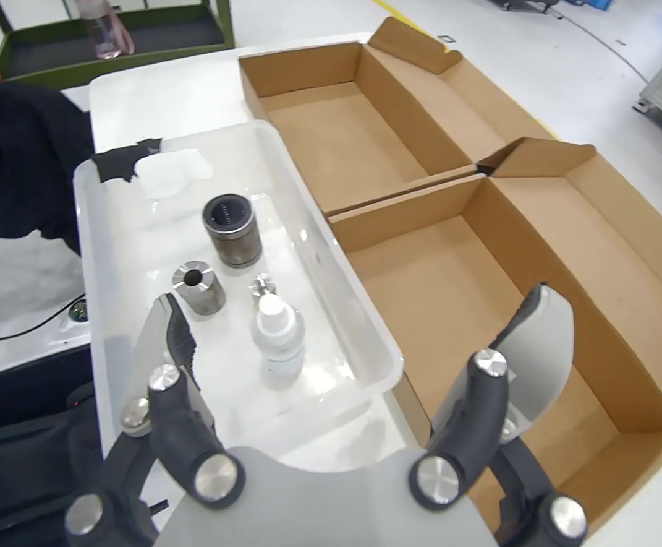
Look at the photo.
Q: In the actual world, the spot at pixel 120,262 is how far from the spot at pixel 513,346 in centimetres? Tell me briefly.
A: Close to 38.9 centimetres.
Q: How far away does the white bottle @ 276,331 sit from the point where this was shot in centimetres? Answer in a sentence.
A: The depth is 20.3 centimetres.
Q: how far away is the spot at pixel 596,107 from the camera in this shot
Measure in centimetres. Tell me briefly.
A: Approximately 169.8 centimetres.
Q: How far are the white bottle @ 276,331 and the spot at pixel 596,107 from each other in centimetres? Tell me briefly.
A: Straight line: 254.2 centimetres.
Q: What's the depth to the spot at pixel 41,517 in centimetres? Tell me briefly.
A: Depth: 44.6 centimetres.
Q: Is the spot at pixel 120,262 in front of the spot at pixel 219,396, as seen from the camera? (Y/N)
A: N
Q: What's the range from the camera to the spot at pixel 117,53 in centimetres? Answer in a sentence.
A: It's about 85.1 centimetres away.
Q: I'd like the distance from the camera to the spot at pixel 513,346. Measure in centimetres. Tell me briefly.
A: Roughly 8.3 centimetres from the viewpoint.
